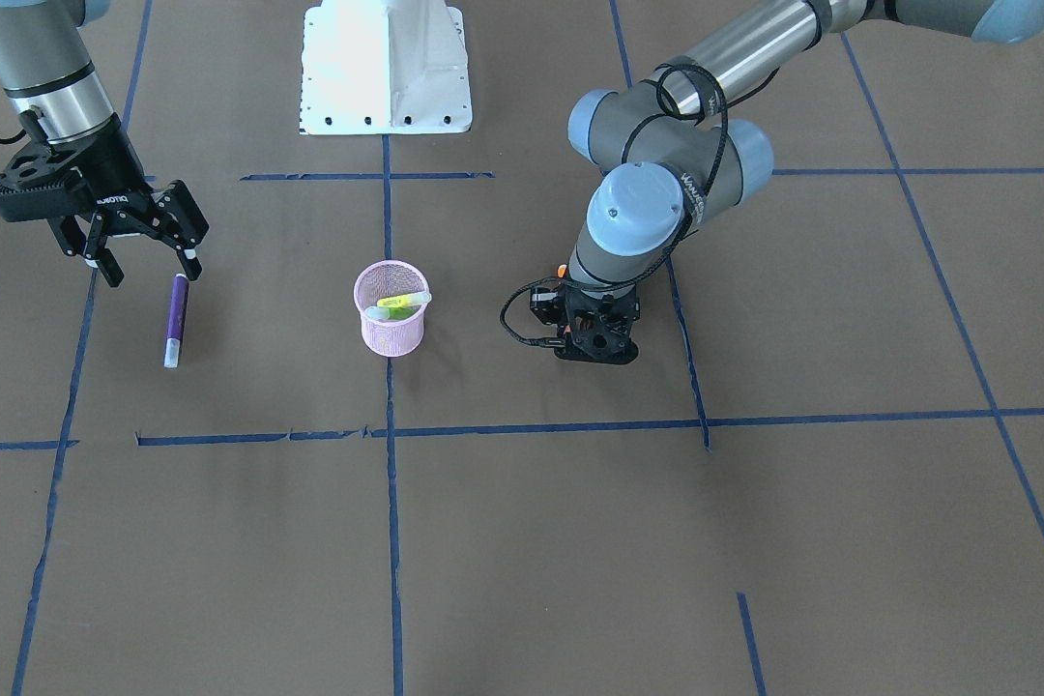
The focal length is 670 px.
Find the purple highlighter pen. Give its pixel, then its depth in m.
(178, 307), 0.881 m
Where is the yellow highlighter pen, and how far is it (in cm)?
(396, 301), 84.2 cm
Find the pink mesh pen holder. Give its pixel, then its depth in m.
(379, 280), 0.857 m
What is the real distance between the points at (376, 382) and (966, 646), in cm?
75.0
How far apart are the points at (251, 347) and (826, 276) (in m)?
0.817
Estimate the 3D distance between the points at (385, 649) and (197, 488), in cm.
28.9
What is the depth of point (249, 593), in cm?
75.1
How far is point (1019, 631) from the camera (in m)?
0.771
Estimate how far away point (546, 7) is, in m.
1.151
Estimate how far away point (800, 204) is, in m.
1.011
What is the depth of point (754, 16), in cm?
73.3
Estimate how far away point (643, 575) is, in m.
0.778
